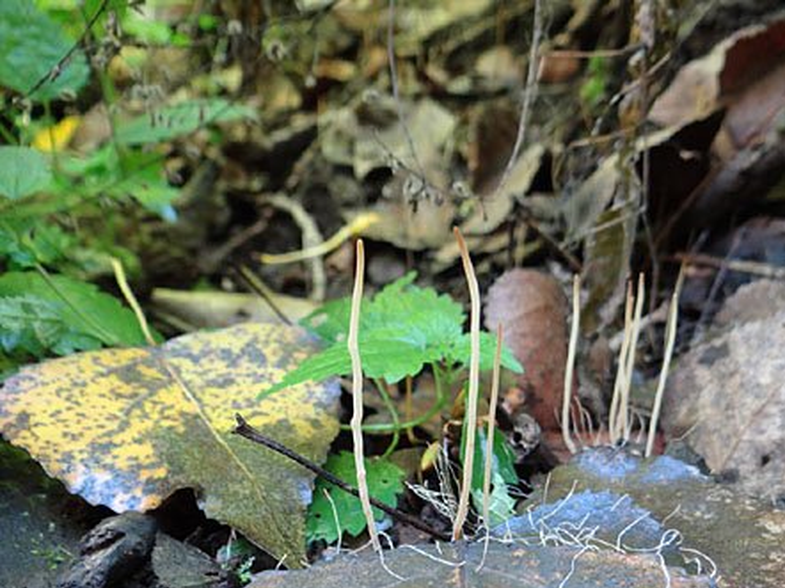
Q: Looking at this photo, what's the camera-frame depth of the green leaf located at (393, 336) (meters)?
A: 0.203 meters
